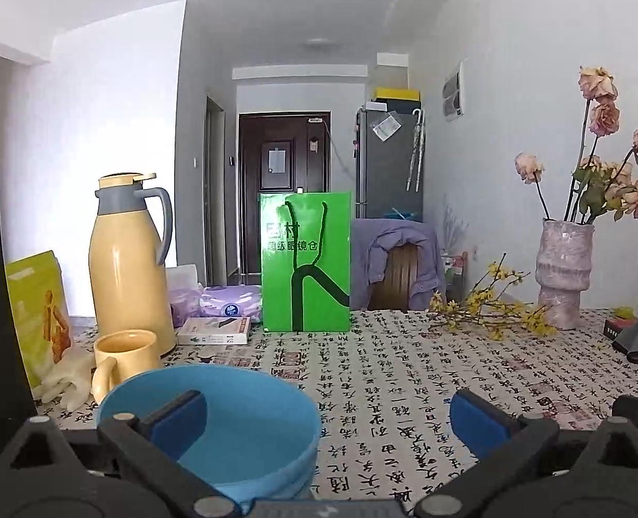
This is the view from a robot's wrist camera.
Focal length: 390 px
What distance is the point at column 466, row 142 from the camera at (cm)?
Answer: 225.5
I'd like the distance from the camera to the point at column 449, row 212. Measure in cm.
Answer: 260.8
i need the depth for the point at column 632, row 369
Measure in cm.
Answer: 50.5
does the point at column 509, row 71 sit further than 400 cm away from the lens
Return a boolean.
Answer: false
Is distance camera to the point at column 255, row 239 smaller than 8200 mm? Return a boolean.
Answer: true
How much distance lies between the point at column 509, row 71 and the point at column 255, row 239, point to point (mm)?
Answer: 3997
